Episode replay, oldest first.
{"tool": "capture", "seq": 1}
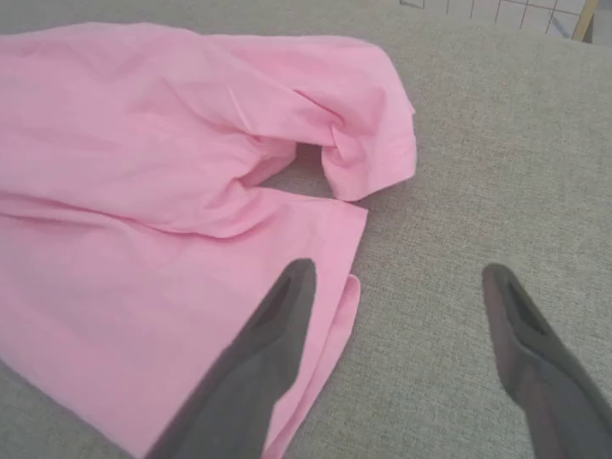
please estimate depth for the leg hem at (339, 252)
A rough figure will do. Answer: 8 inches, roughly.
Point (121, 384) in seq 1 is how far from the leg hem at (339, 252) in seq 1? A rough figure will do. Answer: It's about 4 inches.
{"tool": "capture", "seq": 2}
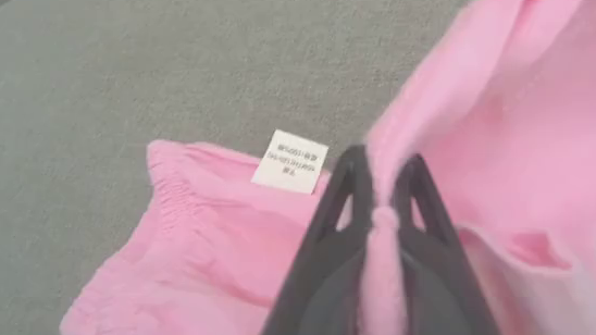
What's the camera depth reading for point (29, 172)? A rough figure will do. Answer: 16 inches or so.
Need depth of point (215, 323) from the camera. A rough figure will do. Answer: Roughly 8 inches from the viewpoint.
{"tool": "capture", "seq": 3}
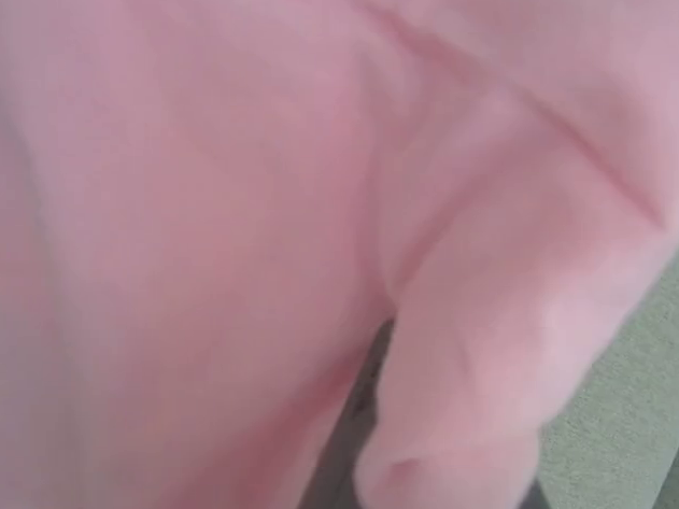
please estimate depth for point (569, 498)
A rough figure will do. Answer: 8 inches or so.
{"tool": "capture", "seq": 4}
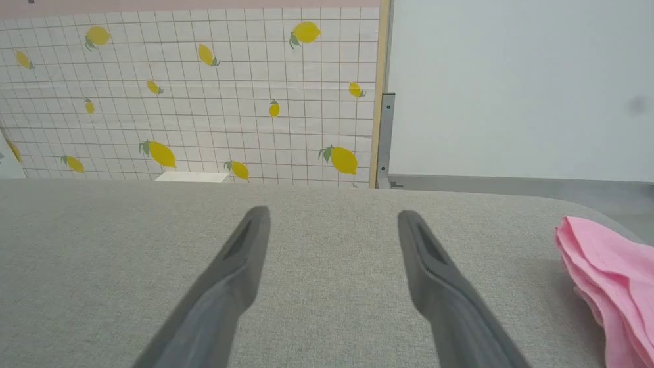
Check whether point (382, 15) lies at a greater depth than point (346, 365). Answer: yes
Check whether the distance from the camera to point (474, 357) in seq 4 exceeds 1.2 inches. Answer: yes
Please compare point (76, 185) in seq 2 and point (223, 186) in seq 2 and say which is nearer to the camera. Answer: I'd say point (223, 186) in seq 2.
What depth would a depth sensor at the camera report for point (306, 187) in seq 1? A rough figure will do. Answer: The depth is 9 inches.
